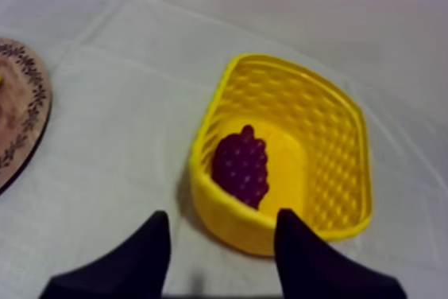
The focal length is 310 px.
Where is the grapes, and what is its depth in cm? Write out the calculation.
Pixel: (241, 165)
Endpoints: (217, 147), (267, 176)
Span in pixels = √((267 − 217)² + (176 − 147)²) = 58 px
Actual span ≈ 6.3 cm
Distance from the camera = focal length × actual span ÷ span in pixels = 310 × 6.3 ÷ 58 = 33.7 cm
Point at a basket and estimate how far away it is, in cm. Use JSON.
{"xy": [334, 159], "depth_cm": 37.0}
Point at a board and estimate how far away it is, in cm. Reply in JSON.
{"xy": [8, 135], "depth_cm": 28.9}
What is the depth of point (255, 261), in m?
0.31
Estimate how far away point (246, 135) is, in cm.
34.3
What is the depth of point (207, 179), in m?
0.23
